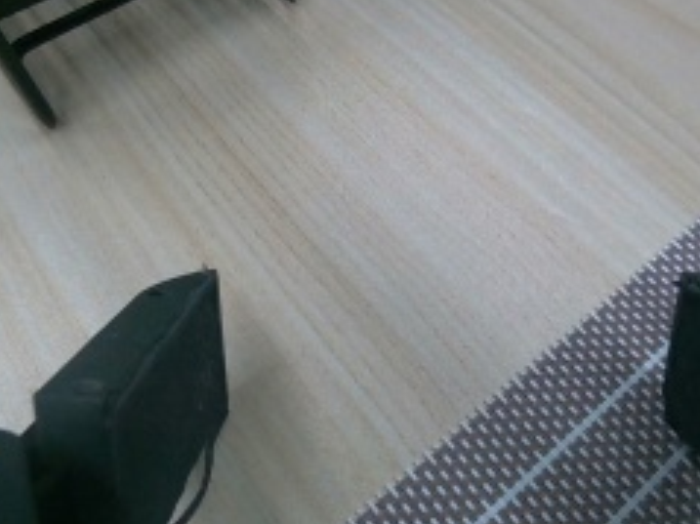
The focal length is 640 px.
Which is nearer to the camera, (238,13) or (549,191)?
(549,191)

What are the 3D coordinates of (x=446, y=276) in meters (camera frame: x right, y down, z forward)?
(0.018, 0.003, 0.116)

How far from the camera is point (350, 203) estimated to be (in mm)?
125

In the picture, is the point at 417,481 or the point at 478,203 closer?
the point at 417,481

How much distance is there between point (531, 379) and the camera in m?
0.104

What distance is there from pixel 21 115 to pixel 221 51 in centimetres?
4.5

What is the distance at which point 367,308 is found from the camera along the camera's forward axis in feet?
0.372

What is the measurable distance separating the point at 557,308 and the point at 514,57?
0.063 m

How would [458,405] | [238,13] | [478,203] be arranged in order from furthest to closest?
[238,13] > [478,203] > [458,405]

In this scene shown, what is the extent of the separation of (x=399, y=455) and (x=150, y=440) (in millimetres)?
44

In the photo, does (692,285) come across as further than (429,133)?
No

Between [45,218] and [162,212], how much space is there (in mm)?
23

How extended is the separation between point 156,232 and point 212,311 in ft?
0.134

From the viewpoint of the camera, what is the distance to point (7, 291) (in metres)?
0.119

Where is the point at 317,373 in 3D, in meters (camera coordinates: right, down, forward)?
(-0.005, 0.019, 0.108)

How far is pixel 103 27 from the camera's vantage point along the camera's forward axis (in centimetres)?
15.3

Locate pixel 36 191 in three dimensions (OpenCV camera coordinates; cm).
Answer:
(-6.2, -1.4, 13.0)

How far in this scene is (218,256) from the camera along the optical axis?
120 millimetres

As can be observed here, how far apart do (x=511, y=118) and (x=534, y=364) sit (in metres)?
0.056

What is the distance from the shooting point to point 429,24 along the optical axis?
149 mm

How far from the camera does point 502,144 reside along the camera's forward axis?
13.0 cm

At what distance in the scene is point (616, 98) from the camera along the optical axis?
13.5cm

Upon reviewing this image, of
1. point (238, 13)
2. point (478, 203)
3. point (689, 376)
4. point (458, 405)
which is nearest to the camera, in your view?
point (689, 376)
